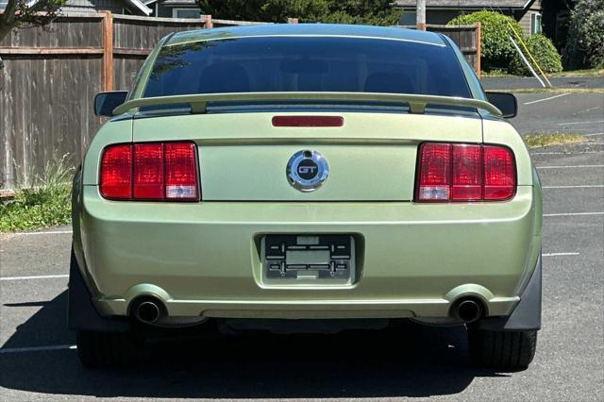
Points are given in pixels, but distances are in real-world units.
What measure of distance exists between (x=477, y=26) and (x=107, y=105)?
14889mm

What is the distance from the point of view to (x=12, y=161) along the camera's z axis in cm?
1346

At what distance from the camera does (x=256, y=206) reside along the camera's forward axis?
4930 mm

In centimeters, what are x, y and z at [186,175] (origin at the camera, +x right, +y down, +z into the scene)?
(-48, -10, 497)

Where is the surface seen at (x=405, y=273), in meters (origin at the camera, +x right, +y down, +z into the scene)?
(0.43, 0.30, 4.92)

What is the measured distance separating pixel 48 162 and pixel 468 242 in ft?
31.8

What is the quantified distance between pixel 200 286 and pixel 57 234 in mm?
6534

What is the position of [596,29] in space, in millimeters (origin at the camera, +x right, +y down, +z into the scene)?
(11010, -6395, 44500)

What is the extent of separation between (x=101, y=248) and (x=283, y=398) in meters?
1.09

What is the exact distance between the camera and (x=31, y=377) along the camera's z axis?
577cm

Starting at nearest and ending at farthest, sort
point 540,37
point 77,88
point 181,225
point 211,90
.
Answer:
point 181,225 → point 211,90 → point 77,88 → point 540,37

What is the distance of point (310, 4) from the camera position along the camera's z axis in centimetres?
3253

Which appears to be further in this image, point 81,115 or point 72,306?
point 81,115

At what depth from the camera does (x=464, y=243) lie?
491 cm

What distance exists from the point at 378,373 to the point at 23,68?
8.78 m

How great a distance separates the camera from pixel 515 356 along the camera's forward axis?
18.7 feet

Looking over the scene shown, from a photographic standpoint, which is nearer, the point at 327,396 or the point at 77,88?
the point at 327,396

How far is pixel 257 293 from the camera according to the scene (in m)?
4.95

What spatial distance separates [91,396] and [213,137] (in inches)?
53.7

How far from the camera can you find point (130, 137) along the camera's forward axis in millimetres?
5027

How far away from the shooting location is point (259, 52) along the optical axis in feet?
20.0

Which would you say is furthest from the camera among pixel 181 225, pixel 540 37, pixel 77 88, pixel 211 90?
pixel 540 37

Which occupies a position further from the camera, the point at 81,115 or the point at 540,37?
the point at 540,37
